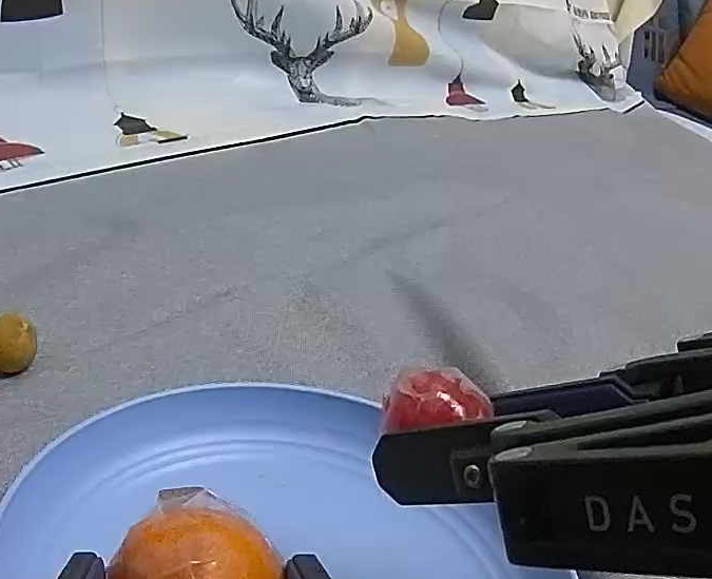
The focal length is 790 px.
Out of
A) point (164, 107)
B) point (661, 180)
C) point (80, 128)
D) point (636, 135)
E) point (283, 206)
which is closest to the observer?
point (283, 206)

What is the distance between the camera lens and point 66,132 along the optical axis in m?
0.623

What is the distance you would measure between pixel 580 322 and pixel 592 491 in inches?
15.49

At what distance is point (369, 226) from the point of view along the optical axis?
1.859 ft

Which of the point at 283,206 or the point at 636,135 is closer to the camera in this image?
the point at 283,206

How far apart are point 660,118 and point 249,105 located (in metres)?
0.780

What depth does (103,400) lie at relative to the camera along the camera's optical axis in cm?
33.7

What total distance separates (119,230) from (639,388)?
38.0cm

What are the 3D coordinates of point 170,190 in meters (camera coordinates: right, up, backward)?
(-0.133, 0.074, -0.560)

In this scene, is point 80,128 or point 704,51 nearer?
point 80,128

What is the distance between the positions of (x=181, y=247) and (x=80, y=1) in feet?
0.988

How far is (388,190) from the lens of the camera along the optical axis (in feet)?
2.091

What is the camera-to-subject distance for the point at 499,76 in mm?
1062

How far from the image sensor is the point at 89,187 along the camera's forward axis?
0.546 m

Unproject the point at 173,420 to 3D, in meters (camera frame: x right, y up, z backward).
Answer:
(-0.072, -0.052, -0.302)

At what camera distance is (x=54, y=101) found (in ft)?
2.083

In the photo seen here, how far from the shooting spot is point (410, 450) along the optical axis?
0.576 ft
